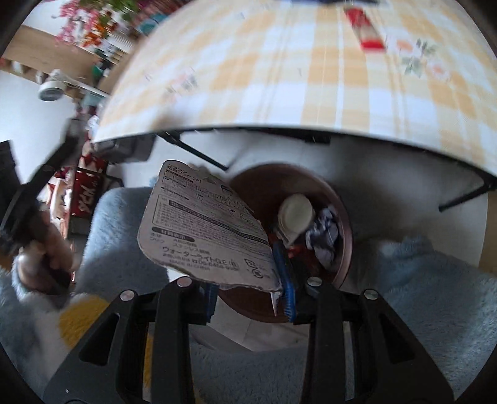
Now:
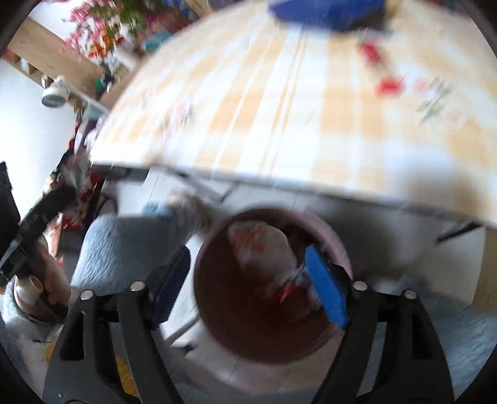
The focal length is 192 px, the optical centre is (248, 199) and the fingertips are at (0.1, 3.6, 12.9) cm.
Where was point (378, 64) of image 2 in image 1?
[361, 28]
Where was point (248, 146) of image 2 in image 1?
[245, 100]
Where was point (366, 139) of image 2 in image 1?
[353, 87]
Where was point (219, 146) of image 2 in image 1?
[219, 104]
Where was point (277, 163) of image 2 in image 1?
[272, 111]
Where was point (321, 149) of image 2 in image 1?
[311, 96]
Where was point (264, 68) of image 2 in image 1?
[257, 36]
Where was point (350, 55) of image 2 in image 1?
[335, 22]
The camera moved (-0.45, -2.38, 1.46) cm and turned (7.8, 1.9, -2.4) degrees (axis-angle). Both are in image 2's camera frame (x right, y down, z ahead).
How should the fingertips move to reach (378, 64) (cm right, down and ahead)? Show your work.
In image 1: (361, 28)
Lens distortion: too large to triangulate
Estimated depth ≈ 11.2 cm
Right of the camera ≈ 11.9 cm
Down from the camera ≈ -12.4 cm
Offset = (right, down, depth) - fingertips = (11.9, -12.4, 11.2) - (0.1, 3.6, 12.9) = (11.8, -16.0, -1.7) cm
If I closed now, would that point be between the fingertips? no
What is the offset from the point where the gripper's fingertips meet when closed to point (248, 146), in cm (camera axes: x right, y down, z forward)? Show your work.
In image 1: (245, 100)
Lens distortion: too large to triangulate
Estimated depth ≈ 15.4 cm
Right of the camera = (x - centre x) * depth / focal length = (248 - 248) * 15.4 / 192 = 0.0 cm
Down from the camera = (y - centre y) * depth / focal length = (146 - 199) * 15.4 / 192 = -4.3 cm
Offset = (right, down, depth) - fingertips = (0.0, -4.3, 15.4) - (0.1, 3.6, 12.9) = (-0.1, -7.9, 2.5) cm
If I closed now, would that point be between the fingertips? no
